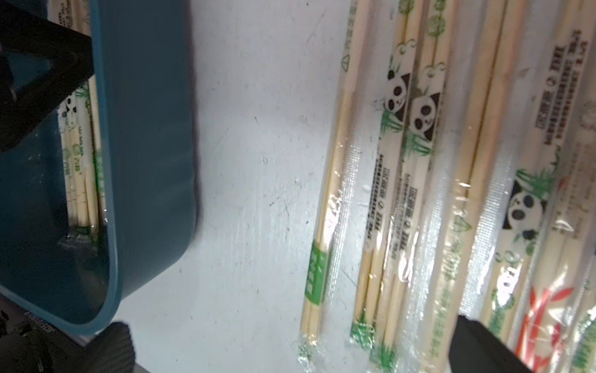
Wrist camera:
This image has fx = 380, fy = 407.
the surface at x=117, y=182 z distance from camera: 0.166 m.
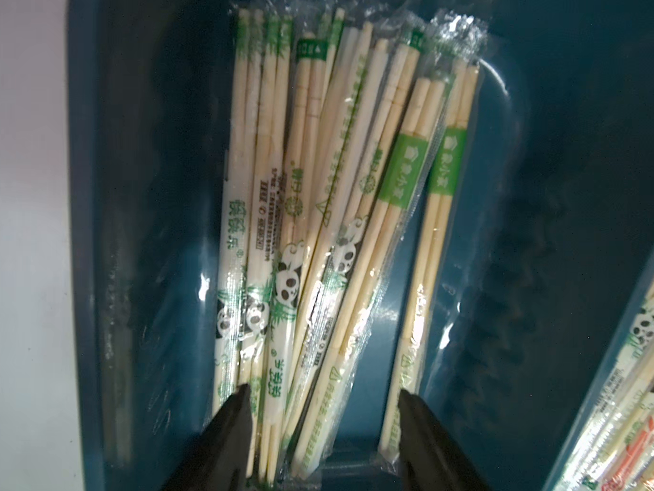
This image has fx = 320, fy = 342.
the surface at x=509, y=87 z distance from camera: 0.136 m.
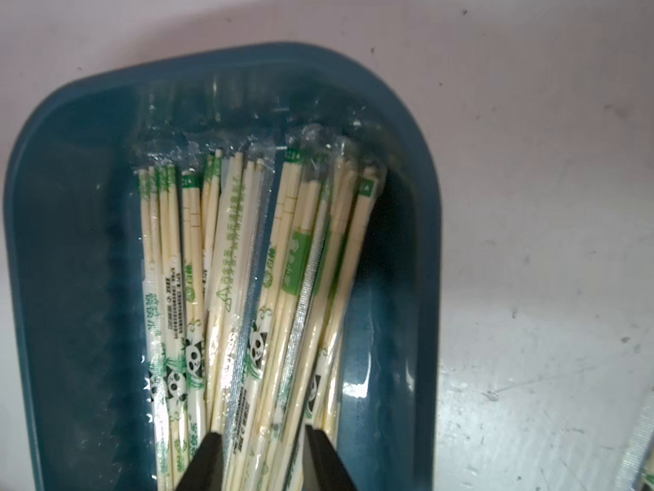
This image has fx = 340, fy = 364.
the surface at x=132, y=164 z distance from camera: 0.161 m.
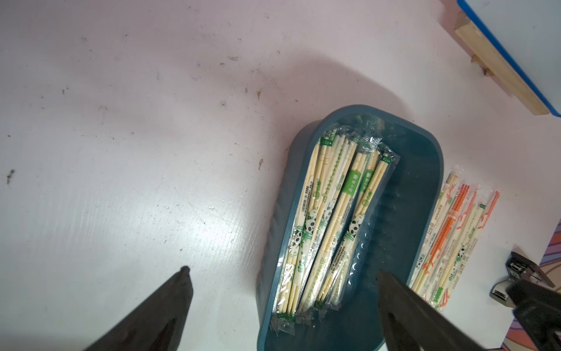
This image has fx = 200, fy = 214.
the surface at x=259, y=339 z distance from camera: 0.165 m.
